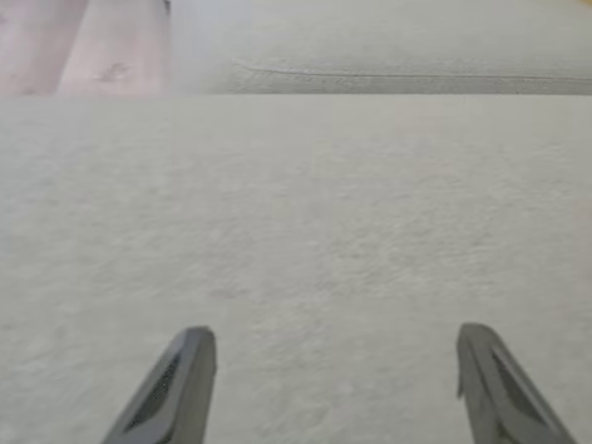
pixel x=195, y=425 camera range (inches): 3.4
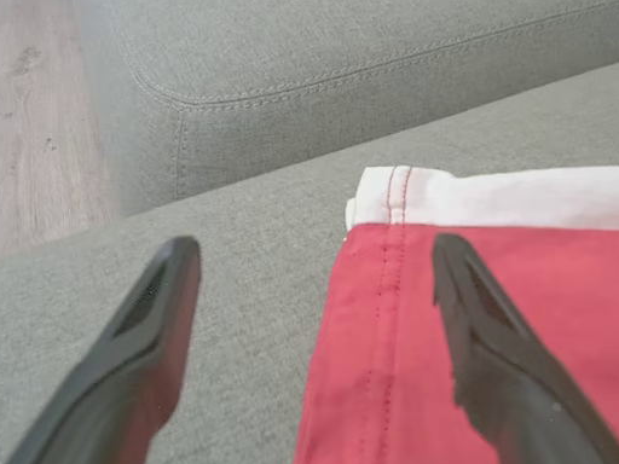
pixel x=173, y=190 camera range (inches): 15.8
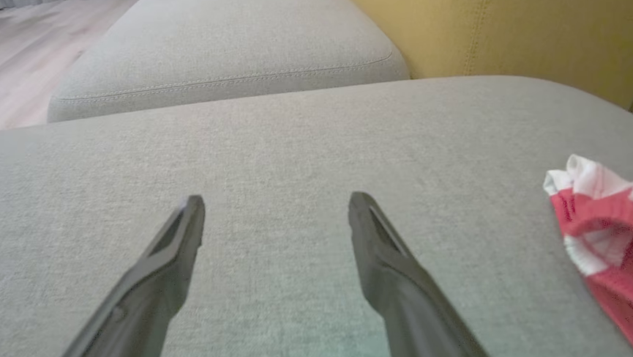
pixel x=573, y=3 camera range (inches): 17.9
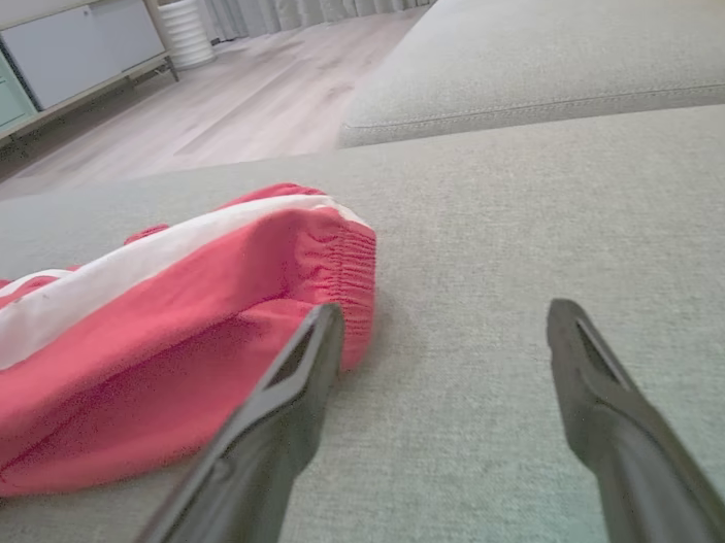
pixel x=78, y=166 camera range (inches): 80.8
